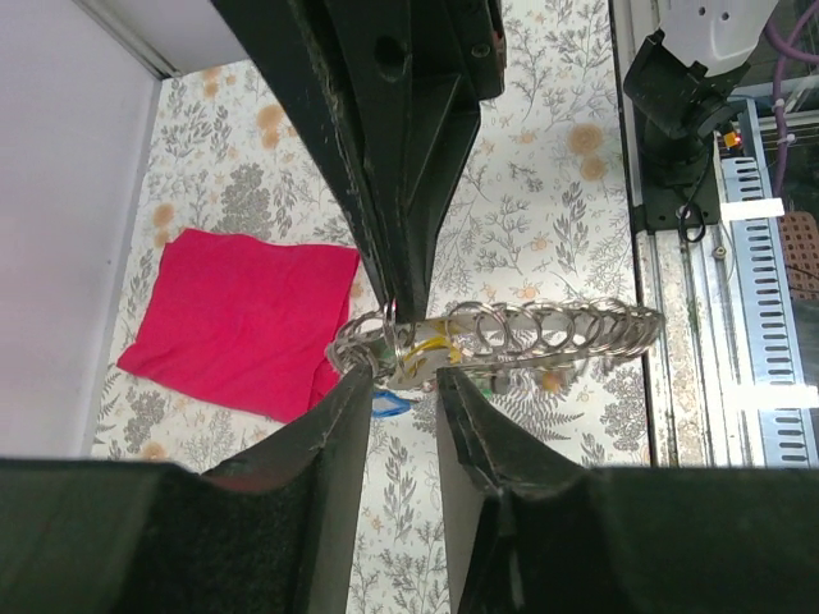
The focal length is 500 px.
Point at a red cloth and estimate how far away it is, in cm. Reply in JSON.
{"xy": [246, 314], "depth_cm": 63.2}
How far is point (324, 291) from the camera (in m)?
0.61
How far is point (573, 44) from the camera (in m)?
0.61
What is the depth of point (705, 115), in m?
0.42
